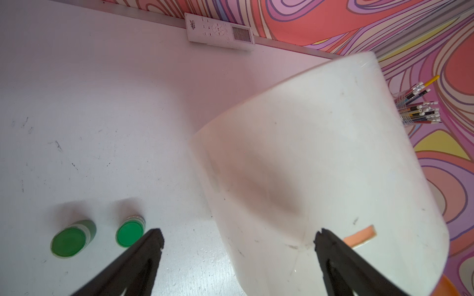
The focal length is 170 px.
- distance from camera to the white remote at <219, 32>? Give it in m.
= 0.349
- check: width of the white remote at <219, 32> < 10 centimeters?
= yep
